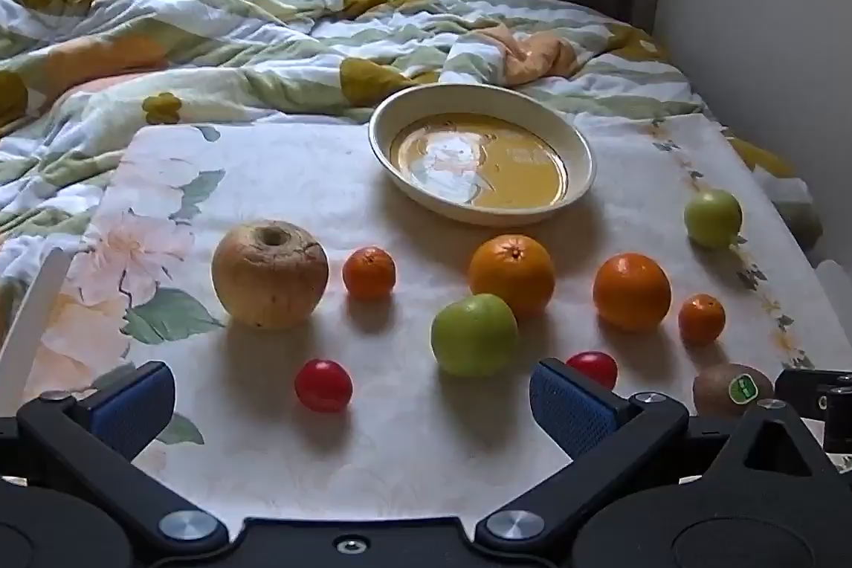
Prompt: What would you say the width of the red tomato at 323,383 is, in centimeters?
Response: 3.2 centimeters

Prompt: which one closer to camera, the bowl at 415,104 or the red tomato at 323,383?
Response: the red tomato

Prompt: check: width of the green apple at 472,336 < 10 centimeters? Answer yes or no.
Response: yes

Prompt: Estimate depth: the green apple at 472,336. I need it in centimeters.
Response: 30.6 centimeters

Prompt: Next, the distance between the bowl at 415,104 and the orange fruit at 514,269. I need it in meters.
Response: 0.235 meters

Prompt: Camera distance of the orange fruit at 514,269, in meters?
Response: 0.338 meters

